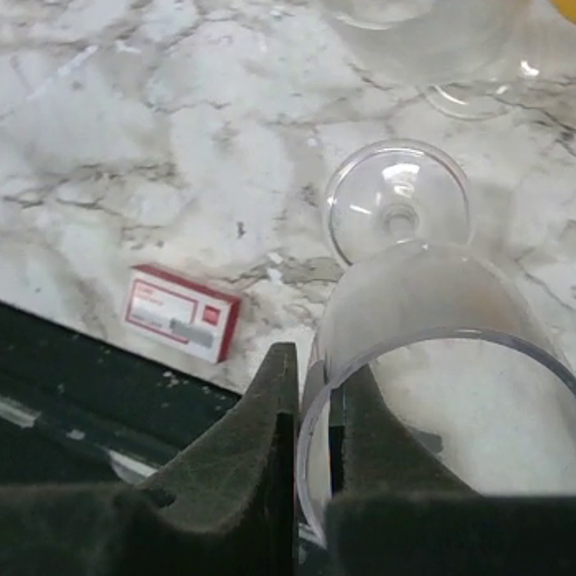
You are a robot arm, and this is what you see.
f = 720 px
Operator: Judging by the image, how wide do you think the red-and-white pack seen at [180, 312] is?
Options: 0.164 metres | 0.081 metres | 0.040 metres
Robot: 0.040 metres
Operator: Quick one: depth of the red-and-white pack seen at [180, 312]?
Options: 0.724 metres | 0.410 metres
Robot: 0.410 metres
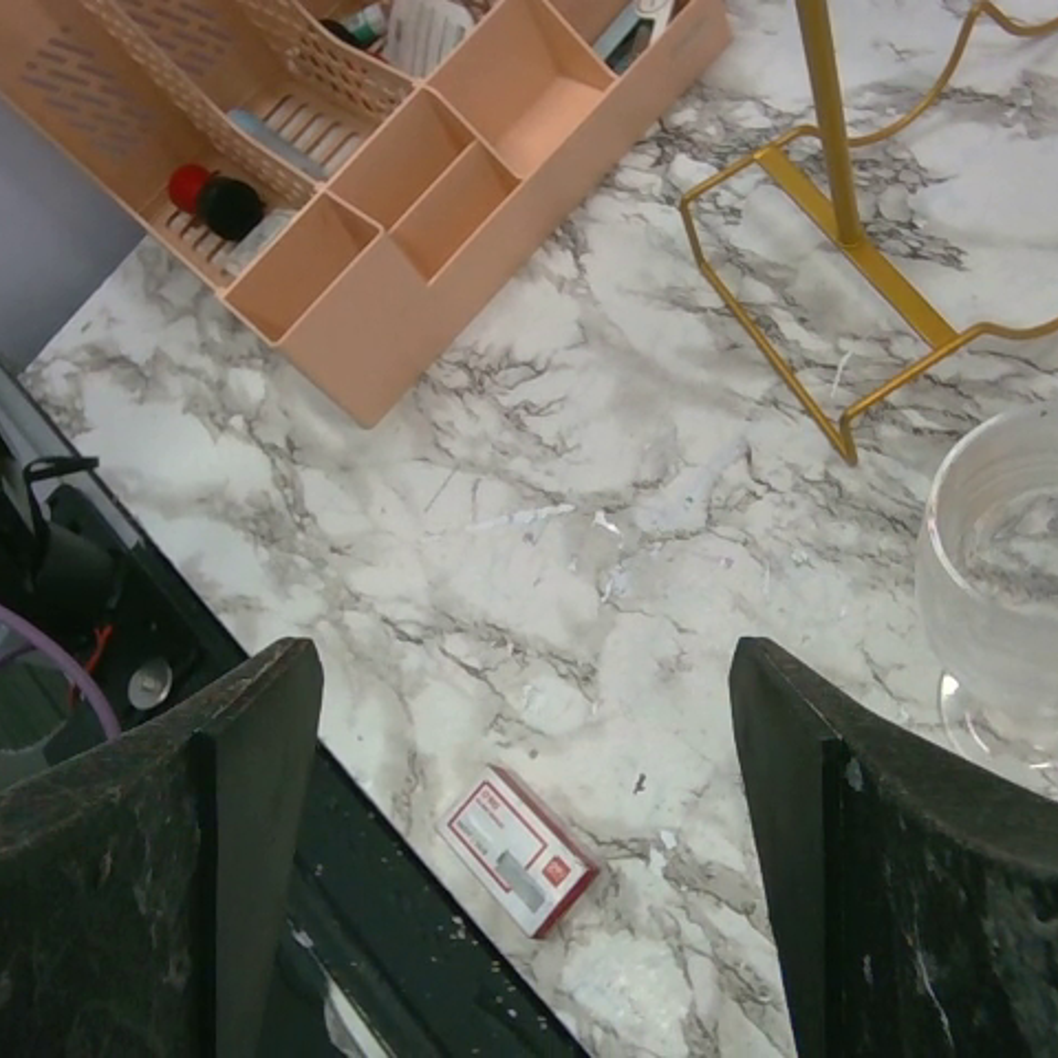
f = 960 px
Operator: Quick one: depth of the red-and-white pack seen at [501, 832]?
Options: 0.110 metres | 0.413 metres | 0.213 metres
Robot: 0.413 metres
